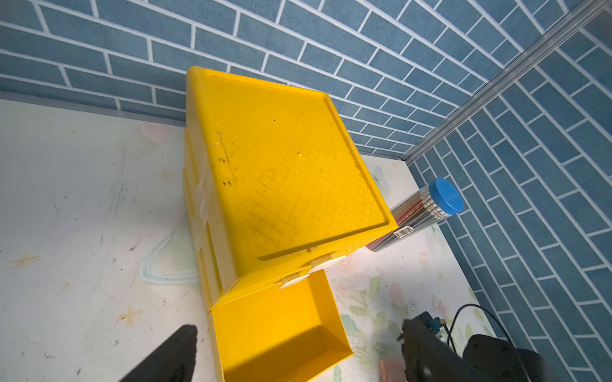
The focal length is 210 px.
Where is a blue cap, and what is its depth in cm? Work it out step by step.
Position in the image: (443, 191)
Edge pixels: (433, 181), (459, 211)
Span in the image = sqrt((459 - 433)**2 + (211 - 181)**2) = 40 px
True span ~ 6.7 cm
Distance = focal length * true span / span in the image = 210 * 6.7 / 40 = 35.2 cm
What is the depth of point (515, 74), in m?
0.57
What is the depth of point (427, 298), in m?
0.54
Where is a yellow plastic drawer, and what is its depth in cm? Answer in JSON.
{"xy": [290, 203], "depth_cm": 19.5}
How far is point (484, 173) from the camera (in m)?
0.65
